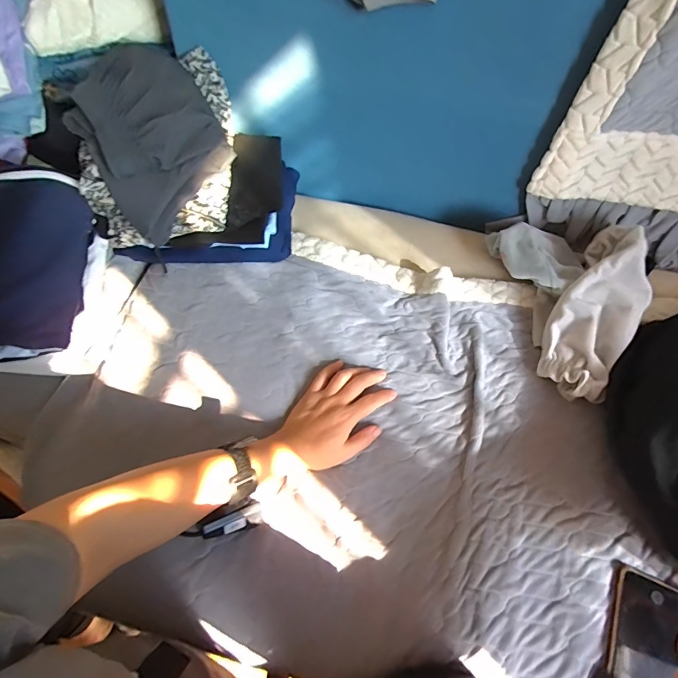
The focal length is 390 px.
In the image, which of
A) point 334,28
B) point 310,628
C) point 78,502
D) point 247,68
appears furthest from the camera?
point 247,68

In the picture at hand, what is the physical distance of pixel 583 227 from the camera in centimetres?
62.1

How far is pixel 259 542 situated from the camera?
46.1 cm

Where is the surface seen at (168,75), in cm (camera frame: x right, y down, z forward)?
(-21.9, -33.8, 50.0)

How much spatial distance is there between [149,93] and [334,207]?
30.7 centimetres

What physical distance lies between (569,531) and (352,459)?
0.273 meters

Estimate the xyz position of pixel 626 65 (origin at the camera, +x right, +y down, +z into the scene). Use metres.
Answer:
(0.318, -0.303, 0.432)

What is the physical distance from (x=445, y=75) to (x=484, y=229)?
250mm

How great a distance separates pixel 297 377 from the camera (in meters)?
0.544

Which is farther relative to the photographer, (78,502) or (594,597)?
(594,597)

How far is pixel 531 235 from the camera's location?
0.571 meters

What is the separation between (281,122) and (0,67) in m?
0.371

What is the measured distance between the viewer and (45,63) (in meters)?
0.587

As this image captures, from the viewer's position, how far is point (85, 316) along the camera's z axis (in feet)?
1.921

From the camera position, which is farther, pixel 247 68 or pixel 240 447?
pixel 247 68

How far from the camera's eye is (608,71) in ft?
1.457

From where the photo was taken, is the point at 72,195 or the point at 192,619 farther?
the point at 72,195

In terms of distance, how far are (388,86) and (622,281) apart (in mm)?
428

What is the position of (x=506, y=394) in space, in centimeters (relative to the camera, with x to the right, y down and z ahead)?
(23.2, 7.7, 53.9)

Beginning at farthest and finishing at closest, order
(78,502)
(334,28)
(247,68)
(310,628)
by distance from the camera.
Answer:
(247,68) → (334,28) → (310,628) → (78,502)

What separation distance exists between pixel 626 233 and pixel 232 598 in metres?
0.709

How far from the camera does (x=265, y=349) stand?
560mm

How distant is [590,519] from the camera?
47.4cm
